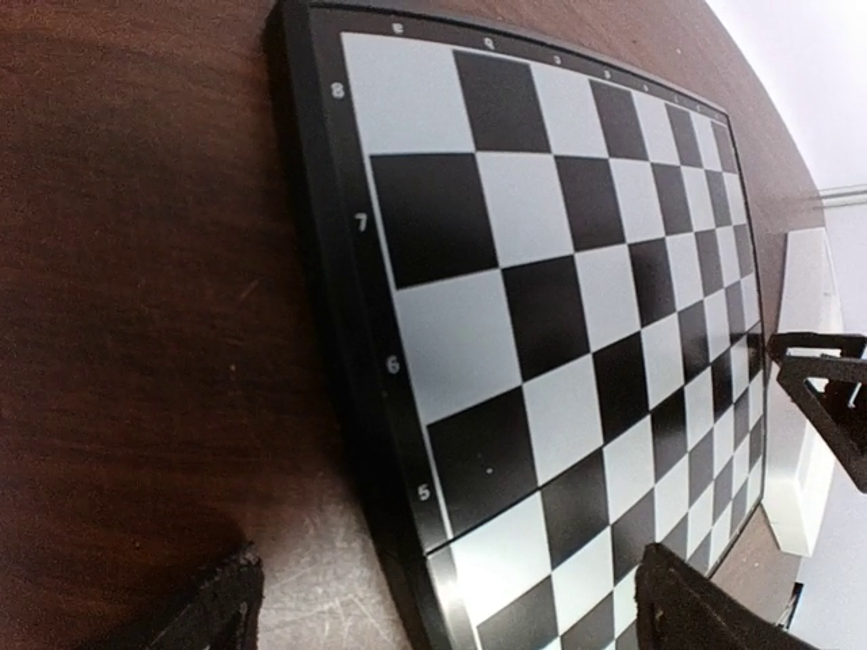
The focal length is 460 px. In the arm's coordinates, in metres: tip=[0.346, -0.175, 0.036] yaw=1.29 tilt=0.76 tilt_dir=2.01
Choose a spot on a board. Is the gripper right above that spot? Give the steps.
Board: pixel (524, 220)
Going straight down, the gripper lands at: (419, 555)
Gap right in the image ≈ 0.031 m
Gap up in the image ≈ 0.087 m
Image right, in the arm's axes = (cos(yaw), sin(yaw)) = (cos(1.29), sin(1.29)) = (0.277, 0.961)
Image up, in the arm's axes = (-sin(yaw), cos(yaw)) = (-0.961, 0.277)
Move = gap right * image right + gap up * image up = 0.031 * (0.277, 0.961) + 0.087 * (-0.961, 0.277) = (-0.075, 0.054) m
Goal = tip + move = (0.346, -0.175) + (-0.075, 0.054) = (0.271, -0.121) m
Length of the move = sqrt((-0.075)^2 + 0.054^2) = 0.092 m
Lined up (within 0.02 m)? 0.092 >= 0.02, so no
